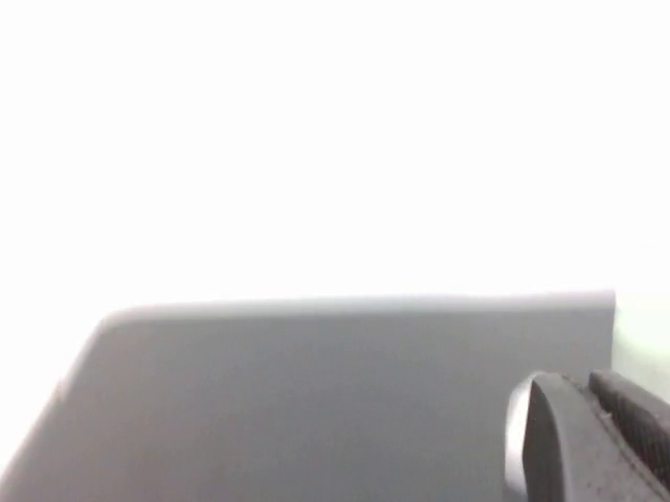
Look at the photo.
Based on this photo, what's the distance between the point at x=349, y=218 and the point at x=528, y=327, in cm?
20.1 cm
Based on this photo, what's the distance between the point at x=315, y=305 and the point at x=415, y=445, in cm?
23.1 cm
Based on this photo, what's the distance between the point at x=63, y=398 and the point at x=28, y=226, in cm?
18.0 cm
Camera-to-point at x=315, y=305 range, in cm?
64.0 cm
